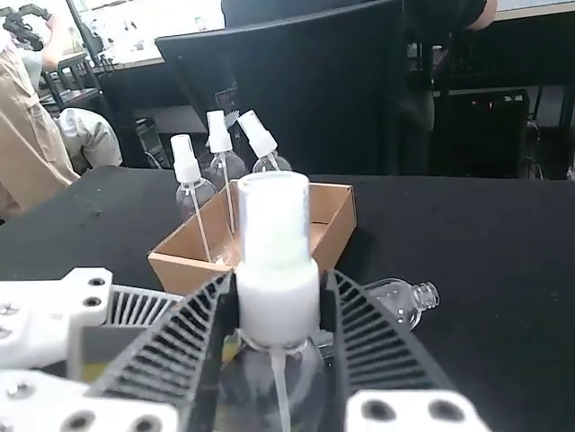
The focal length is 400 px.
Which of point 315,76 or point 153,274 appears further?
point 315,76

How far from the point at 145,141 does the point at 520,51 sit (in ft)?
6.13

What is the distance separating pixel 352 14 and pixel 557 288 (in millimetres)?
465

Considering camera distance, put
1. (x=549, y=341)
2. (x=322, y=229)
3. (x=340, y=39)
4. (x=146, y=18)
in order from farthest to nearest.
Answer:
(x=146, y=18)
(x=340, y=39)
(x=322, y=229)
(x=549, y=341)

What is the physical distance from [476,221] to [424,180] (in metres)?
0.09

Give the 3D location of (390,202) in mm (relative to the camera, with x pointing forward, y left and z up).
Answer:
(434, -103, 14)

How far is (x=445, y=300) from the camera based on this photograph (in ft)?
1.04

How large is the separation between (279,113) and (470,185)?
39.6cm

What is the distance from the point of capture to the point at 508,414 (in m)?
0.24

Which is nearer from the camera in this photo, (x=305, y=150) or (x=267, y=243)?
(x=267, y=243)

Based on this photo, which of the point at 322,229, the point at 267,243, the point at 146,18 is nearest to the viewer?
the point at 267,243

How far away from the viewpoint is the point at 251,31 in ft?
2.13

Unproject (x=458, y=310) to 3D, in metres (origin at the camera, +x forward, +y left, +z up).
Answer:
(0.306, -0.124, -0.071)

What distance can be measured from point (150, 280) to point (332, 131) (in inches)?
16.97

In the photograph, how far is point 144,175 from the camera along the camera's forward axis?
65.5 centimetres

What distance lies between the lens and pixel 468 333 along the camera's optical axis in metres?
0.29

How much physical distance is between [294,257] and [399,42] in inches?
23.39

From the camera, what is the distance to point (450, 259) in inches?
13.72

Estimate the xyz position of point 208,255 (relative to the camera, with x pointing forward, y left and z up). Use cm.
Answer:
(42.5, 9.0, -4.1)

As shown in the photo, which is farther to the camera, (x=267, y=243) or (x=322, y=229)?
(x=322, y=229)

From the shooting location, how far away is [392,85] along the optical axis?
0.66m

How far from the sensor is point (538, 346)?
0.27 meters

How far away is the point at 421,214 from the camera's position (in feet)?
1.33
